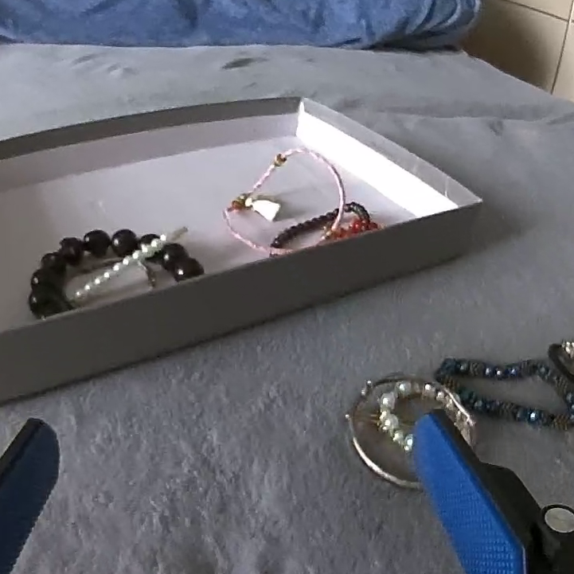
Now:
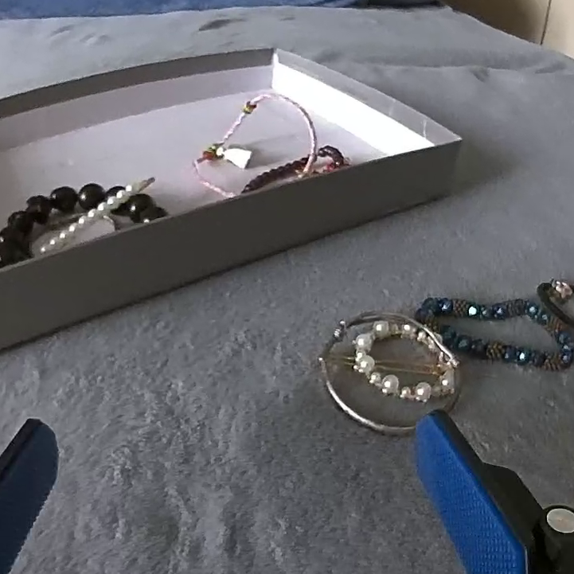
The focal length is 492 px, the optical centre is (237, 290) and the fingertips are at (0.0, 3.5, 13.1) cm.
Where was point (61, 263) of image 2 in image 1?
[100, 314]
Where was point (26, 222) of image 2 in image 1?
[59, 264]
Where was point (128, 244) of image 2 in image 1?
[165, 298]
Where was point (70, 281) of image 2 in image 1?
[107, 331]
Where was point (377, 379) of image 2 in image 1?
[399, 436]
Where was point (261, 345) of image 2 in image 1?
[292, 400]
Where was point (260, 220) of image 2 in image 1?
[291, 279]
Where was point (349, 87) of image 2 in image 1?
[375, 142]
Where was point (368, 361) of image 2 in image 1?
[391, 420]
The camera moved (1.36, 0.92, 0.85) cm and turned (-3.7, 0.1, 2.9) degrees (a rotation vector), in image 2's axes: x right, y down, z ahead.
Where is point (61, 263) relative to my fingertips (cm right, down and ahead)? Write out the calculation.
In image 1: (100, 314)
Lens distortion: too large to triangulate
Depth by eye ≈ 15.9 cm
Right of the camera ≈ -6.0 cm
Down from the camera ≈ -0.9 cm
Offset = (right, down, depth) − fingertips = (-6.0, -0.9, 15.9) − (0.0, 3.5, 13.1) = (-6.0, -4.4, 2.8) cm
Between the fingers? no
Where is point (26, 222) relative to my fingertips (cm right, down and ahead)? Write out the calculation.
In image 1: (59, 264)
Lens distortion: too large to triangulate
Depth by eye ≈ 21.6 cm
Right of the camera ≈ -10.0 cm
Down from the camera ≈ -3.2 cm
Offset = (right, down, depth) − fingertips = (-10.0, -3.2, 21.6) − (0.0, 3.5, 13.1) = (-10.0, -6.7, 8.5) cm
Between the fingers? no
